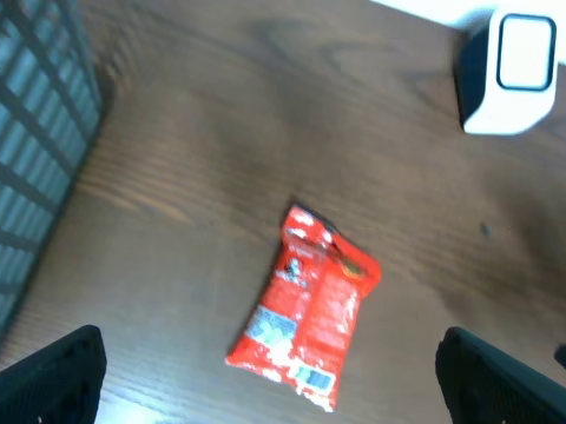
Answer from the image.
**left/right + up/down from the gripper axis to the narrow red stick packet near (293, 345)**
2.3 centimetres right, 19.8 centimetres down

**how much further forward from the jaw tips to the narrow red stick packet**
19.6 centimetres

